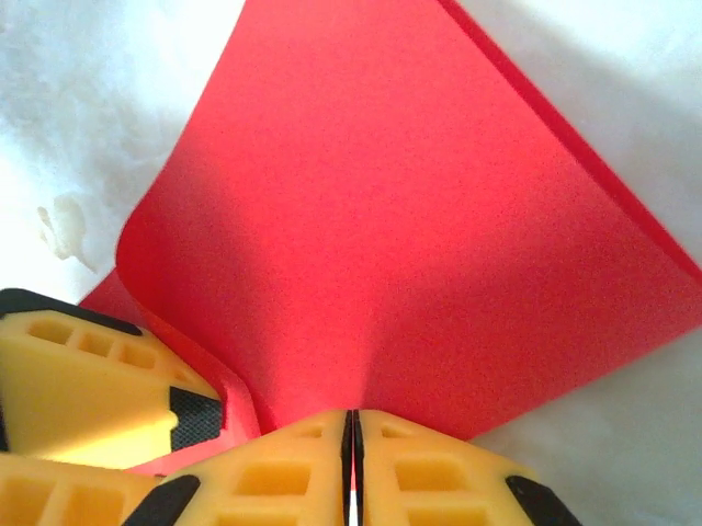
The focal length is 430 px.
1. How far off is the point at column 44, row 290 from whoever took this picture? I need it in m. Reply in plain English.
Relative to the camera, the point at column 44, row 290 sits at a depth of 0.190 m.
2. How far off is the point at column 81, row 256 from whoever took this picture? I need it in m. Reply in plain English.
Relative to the camera, the point at column 81, row 256 sits at a depth of 0.162 m.
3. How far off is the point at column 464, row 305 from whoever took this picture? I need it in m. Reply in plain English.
Relative to the camera, the point at column 464, row 305 sits at a depth of 0.076 m.
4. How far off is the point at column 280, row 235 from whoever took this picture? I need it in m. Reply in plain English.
Relative to the camera, the point at column 280, row 235 sits at a depth of 0.096 m.
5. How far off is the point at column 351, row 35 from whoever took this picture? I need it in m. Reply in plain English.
Relative to the camera, the point at column 351, row 35 sits at a depth of 0.075 m.
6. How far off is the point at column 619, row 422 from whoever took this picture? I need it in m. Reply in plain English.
Relative to the camera, the point at column 619, row 422 sits at a depth of 0.069 m.
